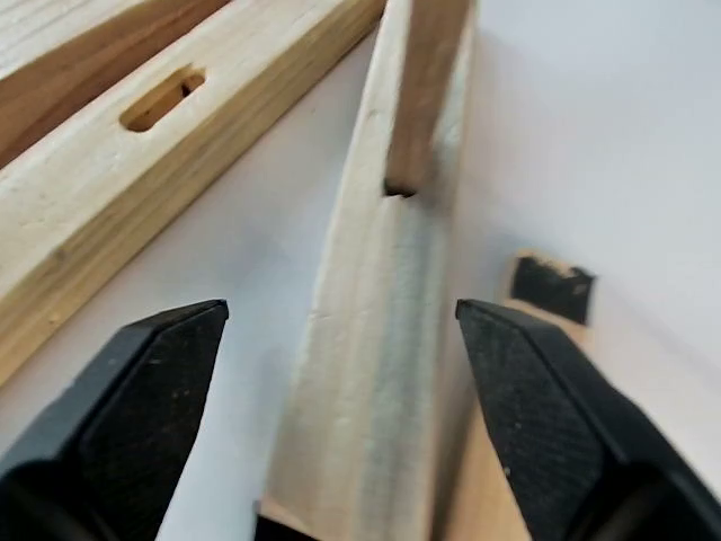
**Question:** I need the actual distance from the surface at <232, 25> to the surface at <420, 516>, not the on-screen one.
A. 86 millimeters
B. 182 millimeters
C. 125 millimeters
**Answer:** B.

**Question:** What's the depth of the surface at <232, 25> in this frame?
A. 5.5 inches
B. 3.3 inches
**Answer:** A.

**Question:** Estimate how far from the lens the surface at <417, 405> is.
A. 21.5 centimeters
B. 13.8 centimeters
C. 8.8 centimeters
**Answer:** C.

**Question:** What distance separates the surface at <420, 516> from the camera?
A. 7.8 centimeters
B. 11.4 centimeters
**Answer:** A.

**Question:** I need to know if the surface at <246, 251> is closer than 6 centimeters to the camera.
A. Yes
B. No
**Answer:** B.

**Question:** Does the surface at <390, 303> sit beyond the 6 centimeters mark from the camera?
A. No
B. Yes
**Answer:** B.

